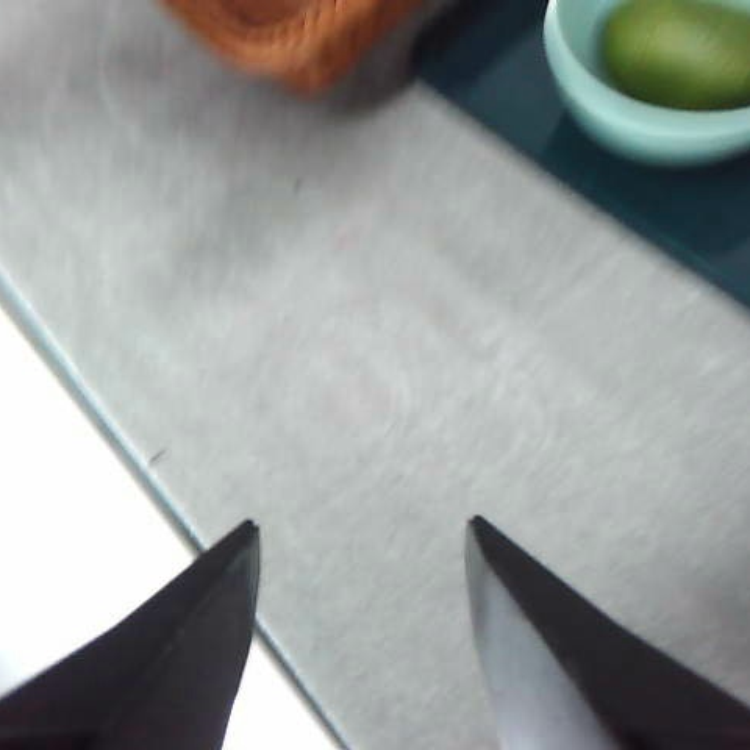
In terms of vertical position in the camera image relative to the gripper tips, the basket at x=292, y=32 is further up.
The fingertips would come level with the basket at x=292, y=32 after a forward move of 25.4 cm.
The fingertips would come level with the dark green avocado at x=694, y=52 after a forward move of 21.1 cm.
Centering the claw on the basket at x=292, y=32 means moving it 3.1 cm to the left and 10.0 cm up.
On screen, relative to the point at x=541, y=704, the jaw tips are higher.
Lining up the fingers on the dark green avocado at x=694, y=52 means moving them 13.6 cm to the right and 9.0 cm up.
